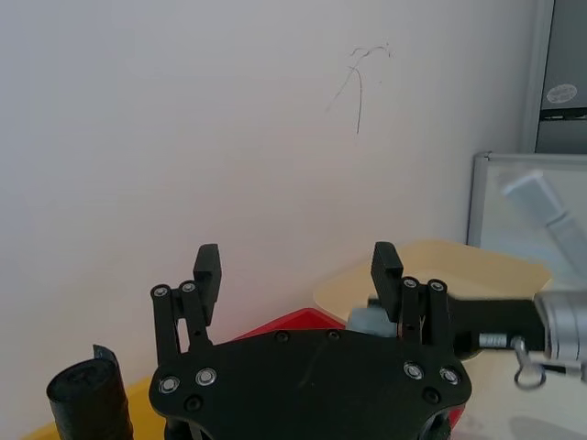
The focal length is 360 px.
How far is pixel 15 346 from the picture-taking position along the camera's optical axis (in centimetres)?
34.3

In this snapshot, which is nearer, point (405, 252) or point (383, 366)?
point (383, 366)

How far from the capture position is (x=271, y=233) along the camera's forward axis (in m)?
0.548

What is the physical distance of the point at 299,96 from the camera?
1.739 ft

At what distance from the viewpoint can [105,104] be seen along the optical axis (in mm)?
362

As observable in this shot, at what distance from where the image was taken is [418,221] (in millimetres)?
832

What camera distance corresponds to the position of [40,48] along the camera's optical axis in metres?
0.319

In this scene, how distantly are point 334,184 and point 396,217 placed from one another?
0.713 ft

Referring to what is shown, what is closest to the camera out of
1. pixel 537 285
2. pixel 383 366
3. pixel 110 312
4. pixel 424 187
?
pixel 383 366

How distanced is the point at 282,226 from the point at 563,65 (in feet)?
3.115

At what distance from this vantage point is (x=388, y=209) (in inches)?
29.40

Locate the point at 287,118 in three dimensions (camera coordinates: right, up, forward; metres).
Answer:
(-0.007, 0.149, 0.524)

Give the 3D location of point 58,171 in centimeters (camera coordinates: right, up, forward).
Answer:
(-22.7, 4.8, 34.7)

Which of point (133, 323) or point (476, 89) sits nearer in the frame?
point (133, 323)

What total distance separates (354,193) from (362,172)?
0.042 meters

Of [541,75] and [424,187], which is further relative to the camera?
[541,75]

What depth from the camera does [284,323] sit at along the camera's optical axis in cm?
55.7

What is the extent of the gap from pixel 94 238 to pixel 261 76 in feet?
0.948

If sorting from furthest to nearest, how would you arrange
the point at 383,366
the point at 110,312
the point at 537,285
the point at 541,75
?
1. the point at 541,75
2. the point at 537,285
3. the point at 110,312
4. the point at 383,366

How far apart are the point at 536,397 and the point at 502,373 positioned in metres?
0.049

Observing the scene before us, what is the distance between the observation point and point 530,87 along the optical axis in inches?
40.97

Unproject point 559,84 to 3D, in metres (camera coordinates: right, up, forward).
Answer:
(0.728, 0.374, 0.976)

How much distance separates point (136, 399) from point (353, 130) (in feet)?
1.678
